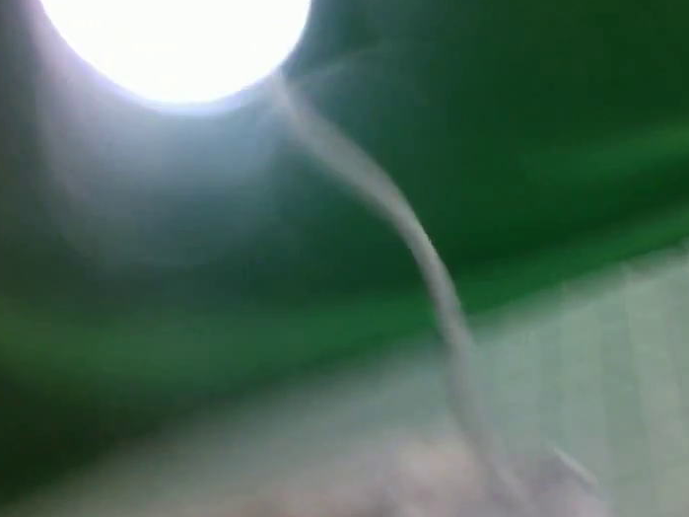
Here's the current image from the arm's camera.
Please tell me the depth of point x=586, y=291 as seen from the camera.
About 669 mm

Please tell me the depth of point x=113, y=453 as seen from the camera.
About 826 mm

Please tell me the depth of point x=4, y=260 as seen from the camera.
About 749 mm

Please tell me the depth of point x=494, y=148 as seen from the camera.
About 659 mm

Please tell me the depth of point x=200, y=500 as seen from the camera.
About 706 mm

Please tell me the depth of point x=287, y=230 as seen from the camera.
About 718 mm

